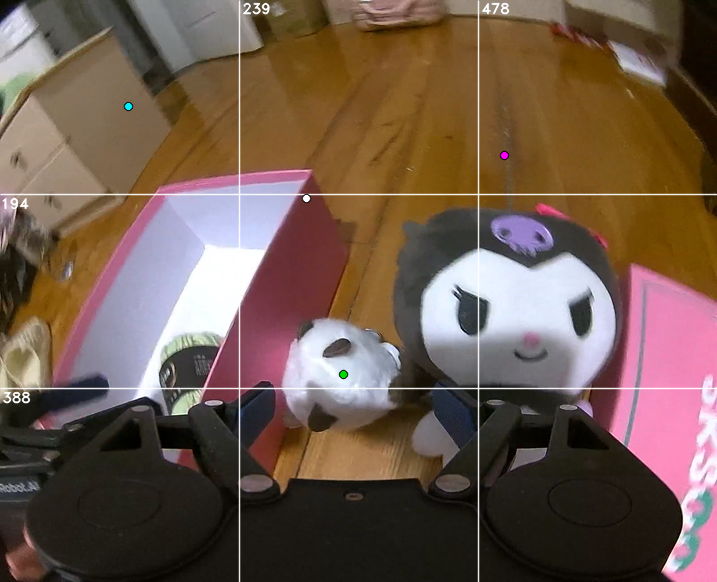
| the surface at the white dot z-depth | 10 in |
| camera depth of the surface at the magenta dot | 15 in |
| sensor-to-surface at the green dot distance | 8 in |
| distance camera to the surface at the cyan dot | 22 in |
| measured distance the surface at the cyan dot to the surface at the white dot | 28 in |
